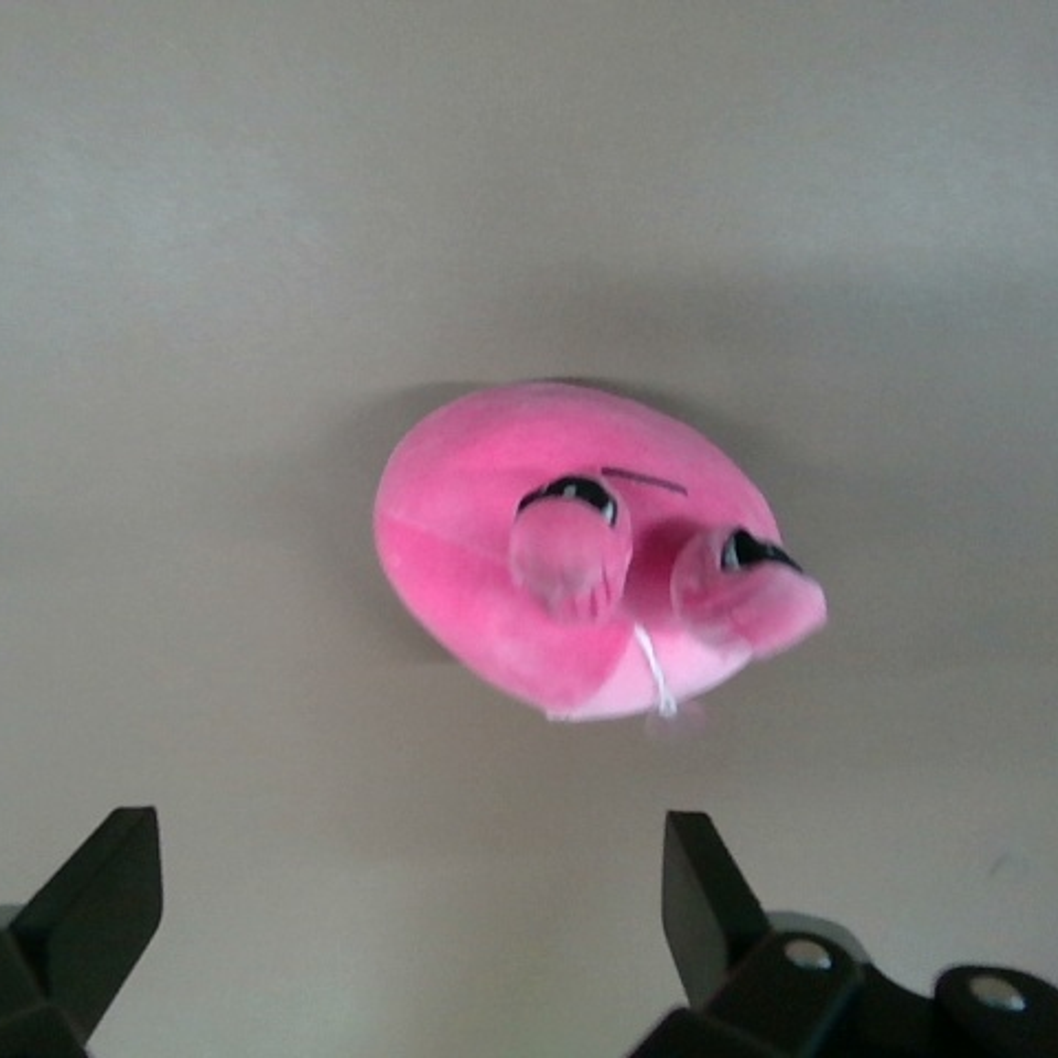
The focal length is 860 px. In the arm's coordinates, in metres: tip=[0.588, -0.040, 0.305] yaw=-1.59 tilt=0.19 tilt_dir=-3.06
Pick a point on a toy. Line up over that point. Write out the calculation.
Toy: pixel (569, 534)
Spot straight below the gripper: (431, 555)
Gap right in the picture ≈ 0.047 m
Gap up in the picture ≈ 0.030 m
Picture right, in the arm's axes = (cos(yaw), sin(yaw)) = (cos(-1.59), sin(-1.59)) = (-0.019, -1.000)
Picture up, in the arm's axes = (-sin(yaw), cos(yaw)) = (1.000, -0.019)
Move = gap right · picture right + gap up · picture up = 0.047 · (-0.019, -1.000) + 0.030 · (1.000, -0.019) = (0.029, -0.048) m
New position = tip + move = (0.588, -0.040) + (0.029, -0.048) = (0.617, -0.088) m
Length of the move = √(0.029² + (-0.048)²) = 0.056 m
Lined up before moving (within 0.02 m)? 0.056 ≥ 0.02, so no
